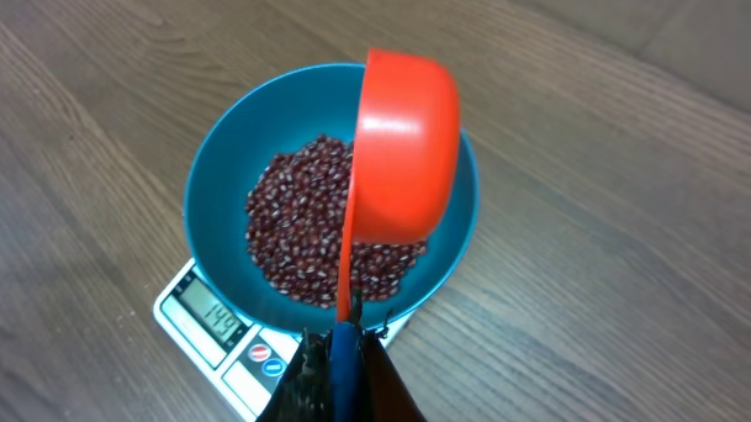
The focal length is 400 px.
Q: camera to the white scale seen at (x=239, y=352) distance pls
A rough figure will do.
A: 28 cm
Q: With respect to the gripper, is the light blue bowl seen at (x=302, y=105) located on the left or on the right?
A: left
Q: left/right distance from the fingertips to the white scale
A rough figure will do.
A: left 8 cm
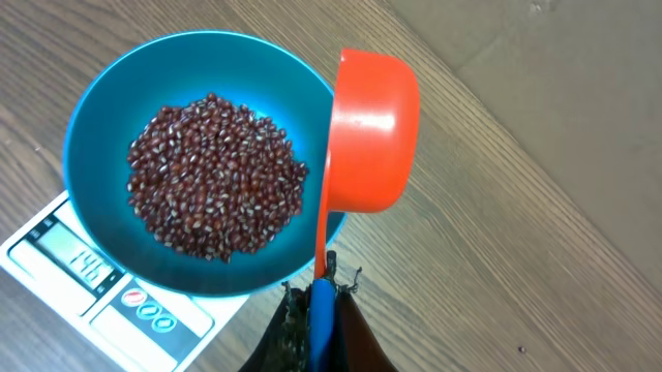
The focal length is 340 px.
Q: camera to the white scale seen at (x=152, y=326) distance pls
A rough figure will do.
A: 24 cm
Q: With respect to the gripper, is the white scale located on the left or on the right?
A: left
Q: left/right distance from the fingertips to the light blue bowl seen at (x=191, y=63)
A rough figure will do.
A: left 10 cm
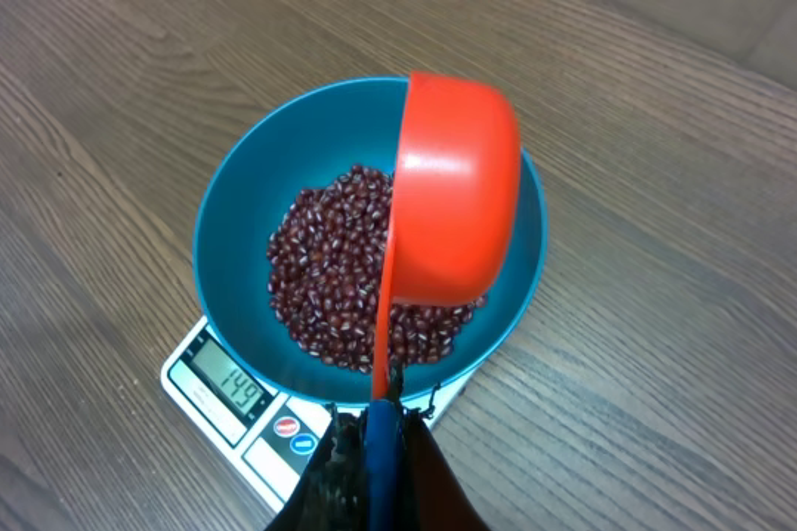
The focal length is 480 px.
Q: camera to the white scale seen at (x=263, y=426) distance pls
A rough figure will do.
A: 28 cm
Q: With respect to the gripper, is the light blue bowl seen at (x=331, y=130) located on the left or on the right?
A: left
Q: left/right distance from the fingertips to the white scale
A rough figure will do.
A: left 8 cm
